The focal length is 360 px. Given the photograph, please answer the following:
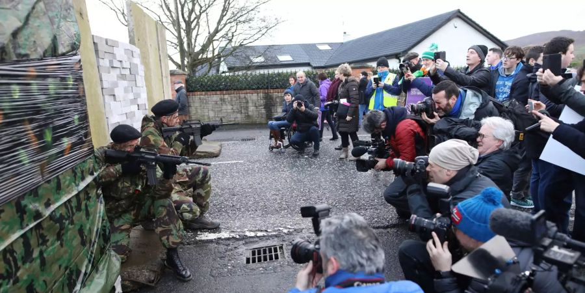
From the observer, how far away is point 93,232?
2494 mm

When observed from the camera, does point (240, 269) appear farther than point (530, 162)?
No

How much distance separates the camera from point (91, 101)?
4.07m

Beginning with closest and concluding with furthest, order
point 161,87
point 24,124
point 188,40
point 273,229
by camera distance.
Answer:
point 24,124 → point 273,229 → point 161,87 → point 188,40

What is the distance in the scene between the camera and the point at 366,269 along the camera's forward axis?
152 cm

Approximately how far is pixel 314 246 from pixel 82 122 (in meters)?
1.75

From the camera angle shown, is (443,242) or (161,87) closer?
(443,242)

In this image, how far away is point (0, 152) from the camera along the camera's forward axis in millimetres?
1629

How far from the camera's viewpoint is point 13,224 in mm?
1685

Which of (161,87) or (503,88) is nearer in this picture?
(503,88)

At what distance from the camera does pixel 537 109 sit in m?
3.27

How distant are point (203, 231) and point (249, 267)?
3.35ft

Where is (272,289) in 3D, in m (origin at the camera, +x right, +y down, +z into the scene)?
(-0.17, 1.21, 3.05)

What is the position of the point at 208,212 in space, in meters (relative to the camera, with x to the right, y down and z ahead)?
(-1.12, 0.88, 4.79)

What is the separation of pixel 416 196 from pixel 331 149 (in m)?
5.65

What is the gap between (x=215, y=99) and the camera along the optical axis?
1414cm

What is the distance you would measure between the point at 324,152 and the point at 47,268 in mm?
6532

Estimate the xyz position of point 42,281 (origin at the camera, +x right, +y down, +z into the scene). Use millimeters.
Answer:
(-1333, 719, 1915)

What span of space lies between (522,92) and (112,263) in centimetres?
498

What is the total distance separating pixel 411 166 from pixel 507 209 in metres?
1.34

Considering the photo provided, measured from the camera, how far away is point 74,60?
92.2 inches

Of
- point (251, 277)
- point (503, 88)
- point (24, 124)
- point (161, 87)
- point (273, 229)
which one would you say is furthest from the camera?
point (161, 87)

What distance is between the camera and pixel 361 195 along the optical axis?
5191 mm
